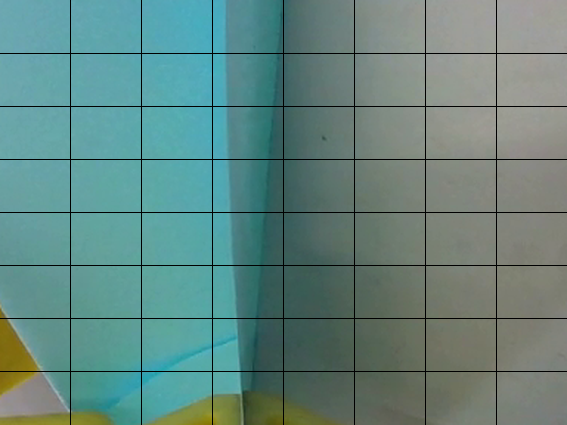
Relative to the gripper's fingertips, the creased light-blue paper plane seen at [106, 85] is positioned 2.5 cm to the left, 4.7 cm up and 3.5 cm forward.
